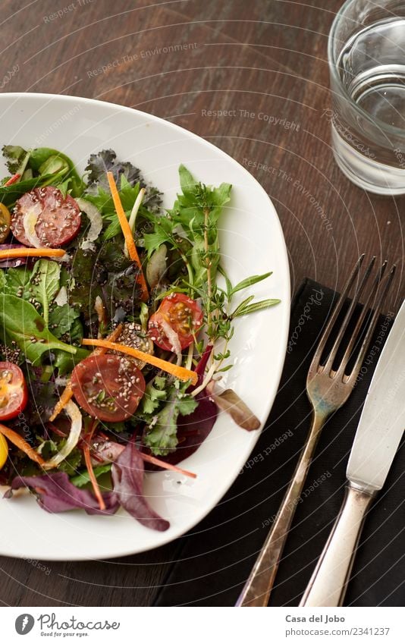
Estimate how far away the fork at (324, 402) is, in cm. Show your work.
Opposite edges: (375, 258), (249, 605)
Actual size ≈ 20.2 cm
Apparent size = √((375 - 249)² + (605 - 258)²) = 369 px
Focal length ≈ 1330 px
Depth = focal length · actual size / apparent size = 1330 · 20.2 / 369 = 72.8 cm
